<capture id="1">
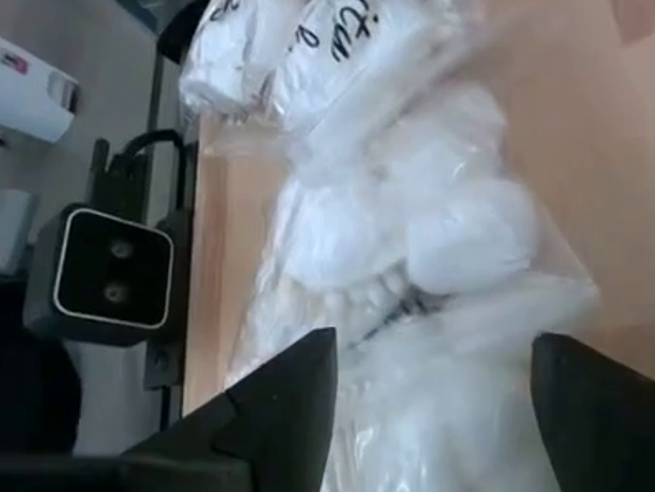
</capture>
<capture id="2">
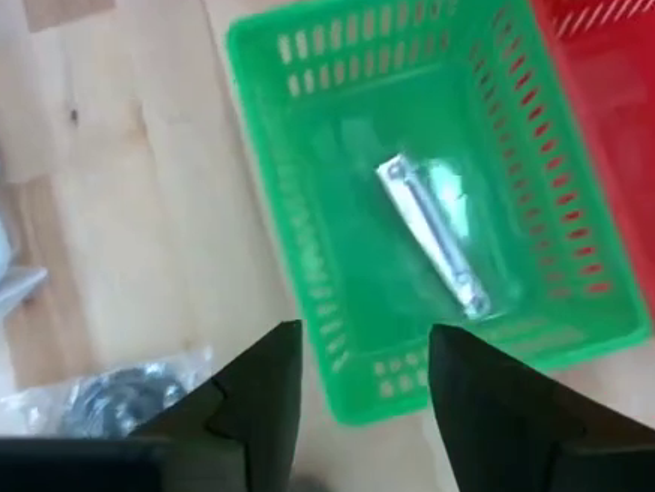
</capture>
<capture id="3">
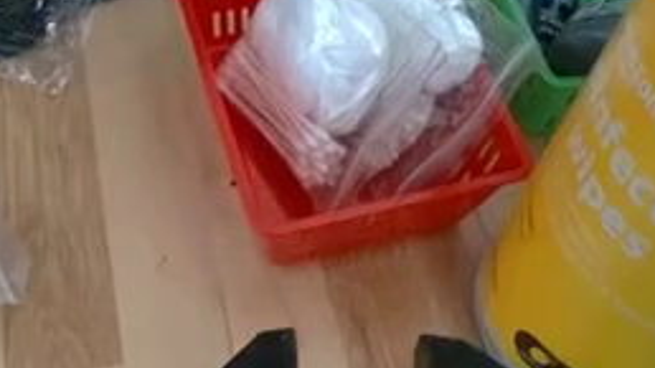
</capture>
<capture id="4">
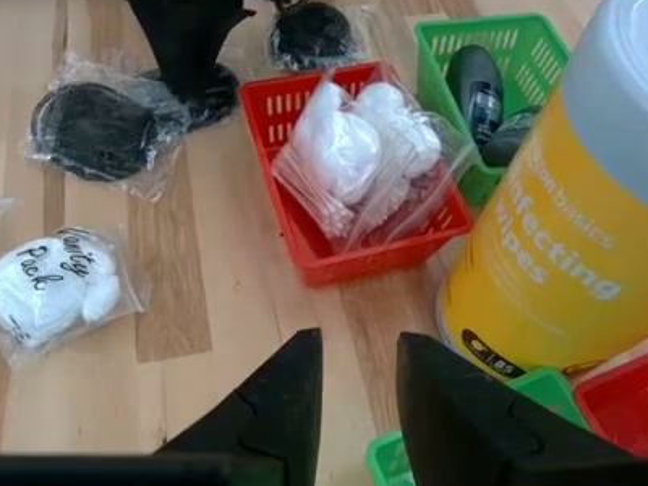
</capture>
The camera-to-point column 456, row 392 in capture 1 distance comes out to 0.115 m.
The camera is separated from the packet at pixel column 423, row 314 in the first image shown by 0.124 m.
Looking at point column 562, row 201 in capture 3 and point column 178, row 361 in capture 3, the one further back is point column 178, row 361 in capture 3.
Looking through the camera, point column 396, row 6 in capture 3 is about 0.345 m away.
